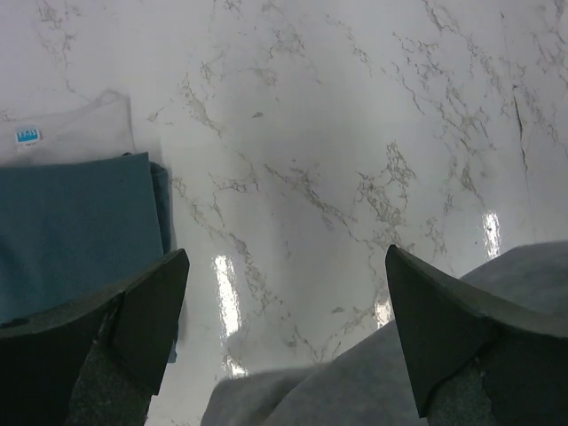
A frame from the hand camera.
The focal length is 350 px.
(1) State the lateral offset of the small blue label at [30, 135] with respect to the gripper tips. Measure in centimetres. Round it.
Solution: 26 centimetres left.
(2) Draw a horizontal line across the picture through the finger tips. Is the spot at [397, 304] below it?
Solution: Yes.
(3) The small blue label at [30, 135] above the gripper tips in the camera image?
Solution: Yes.
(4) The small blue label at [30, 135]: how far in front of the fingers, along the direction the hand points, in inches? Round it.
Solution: Around 8 inches.
